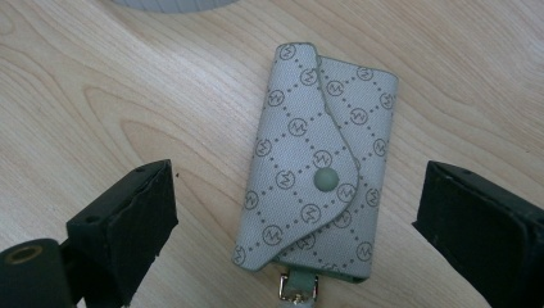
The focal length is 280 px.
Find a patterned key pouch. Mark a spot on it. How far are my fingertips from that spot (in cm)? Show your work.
Where the fingertips would meet: at (294, 170), depth ≈ 11.2 cm
Patterned key pouch: at (317, 173), depth ≈ 12.0 cm
Ahead = object depth − fingertip depth = 12.0 − 11.2 = 0.8 cm
Right of the fingertips ≈ 1.1 cm
Down from the fingertips ≈ 0.2 cm
Total distance = √(ahead² + right² + down²) = √(0.8² + 1.1² + 0.2²) = 1.4 cm
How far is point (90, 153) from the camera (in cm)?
14.4
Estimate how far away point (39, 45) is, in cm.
15.2
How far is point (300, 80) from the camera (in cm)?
12.8
